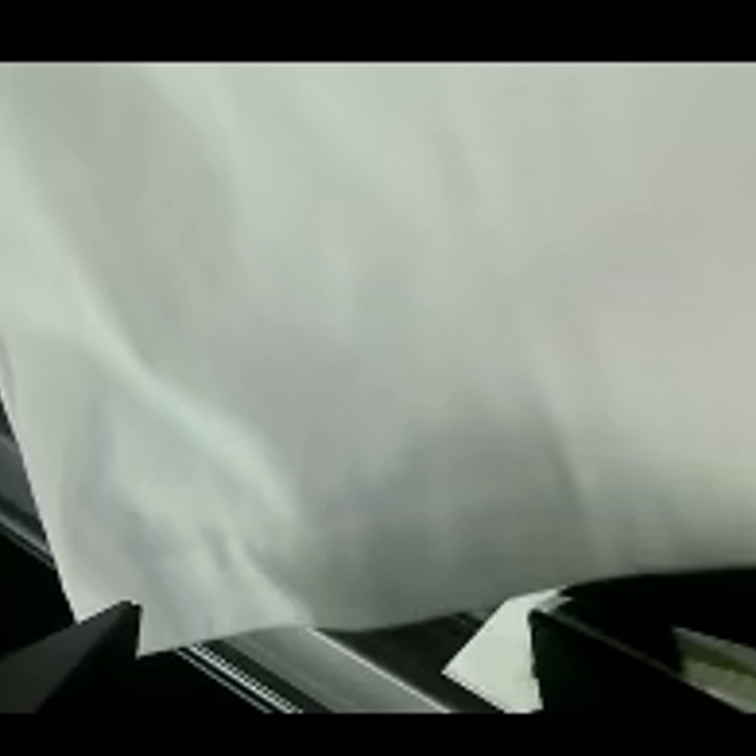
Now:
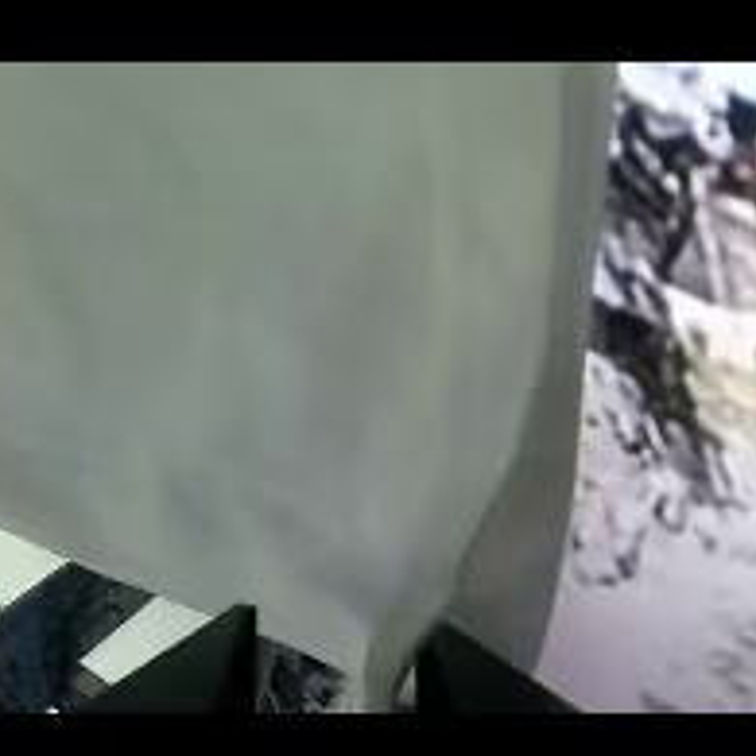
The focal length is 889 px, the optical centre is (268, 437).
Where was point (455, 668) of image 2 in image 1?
on the gripper
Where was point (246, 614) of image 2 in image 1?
on the gripper
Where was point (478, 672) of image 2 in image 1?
on the gripper
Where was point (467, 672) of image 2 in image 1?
on the gripper
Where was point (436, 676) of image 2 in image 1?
on the gripper
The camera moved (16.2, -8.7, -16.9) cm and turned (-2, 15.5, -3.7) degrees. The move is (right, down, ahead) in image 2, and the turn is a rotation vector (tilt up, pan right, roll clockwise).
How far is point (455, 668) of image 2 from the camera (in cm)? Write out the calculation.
In image 1: it moves with the camera, so can't triangulate
Depth ≈ 15.5 cm
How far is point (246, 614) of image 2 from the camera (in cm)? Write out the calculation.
In image 1: it moves with the camera, so can't triangulate
Depth ≈ 18.6 cm
